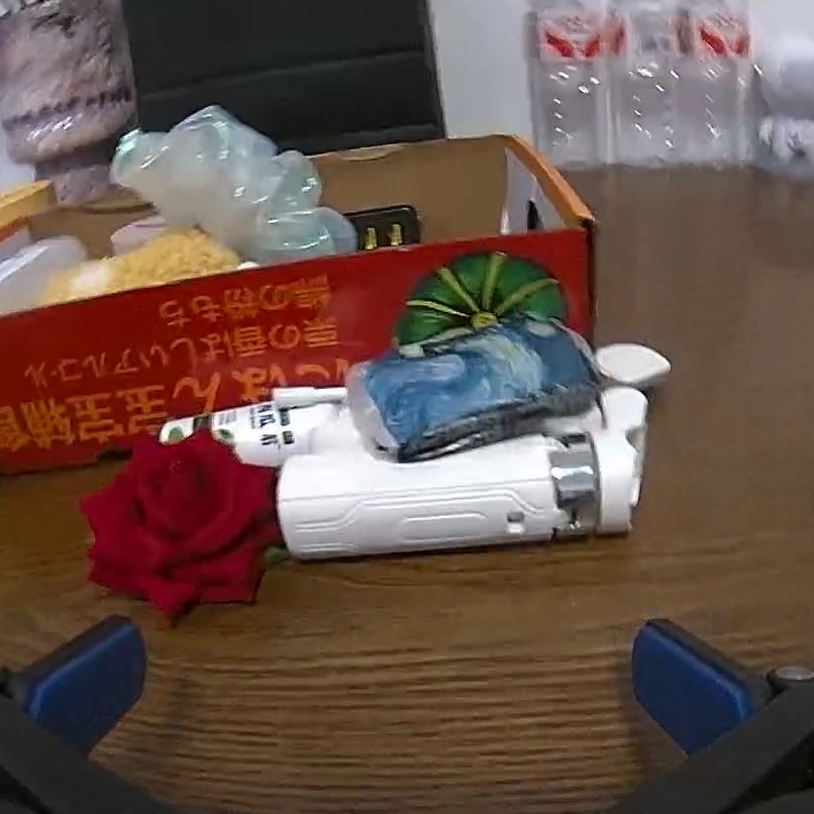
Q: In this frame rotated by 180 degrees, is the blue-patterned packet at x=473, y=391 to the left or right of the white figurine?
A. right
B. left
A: A
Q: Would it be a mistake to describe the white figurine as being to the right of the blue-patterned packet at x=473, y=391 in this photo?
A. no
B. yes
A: A
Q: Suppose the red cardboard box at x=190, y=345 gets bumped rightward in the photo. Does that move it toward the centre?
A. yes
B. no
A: A
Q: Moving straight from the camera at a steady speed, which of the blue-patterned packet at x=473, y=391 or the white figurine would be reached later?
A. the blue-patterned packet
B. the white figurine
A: B
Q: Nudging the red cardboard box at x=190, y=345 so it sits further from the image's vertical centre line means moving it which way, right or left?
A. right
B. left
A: B
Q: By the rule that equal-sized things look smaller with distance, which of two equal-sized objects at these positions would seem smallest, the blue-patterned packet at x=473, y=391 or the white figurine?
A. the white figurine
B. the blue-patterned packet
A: A
